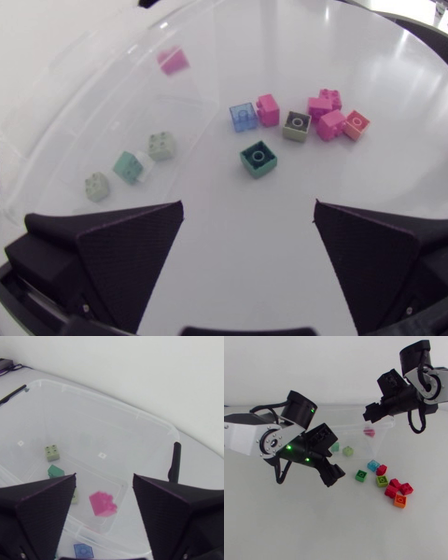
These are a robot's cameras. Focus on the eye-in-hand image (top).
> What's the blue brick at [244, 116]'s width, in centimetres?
Just about 3.3 centimetres.
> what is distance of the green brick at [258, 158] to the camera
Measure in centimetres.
Approximately 24.8 centimetres.
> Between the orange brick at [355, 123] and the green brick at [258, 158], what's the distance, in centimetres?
That's roughly 14.7 centimetres.
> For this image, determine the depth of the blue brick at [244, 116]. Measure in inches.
Approximately 10.9 inches.
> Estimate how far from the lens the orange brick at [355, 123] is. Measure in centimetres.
I'd estimate 26.7 centimetres.
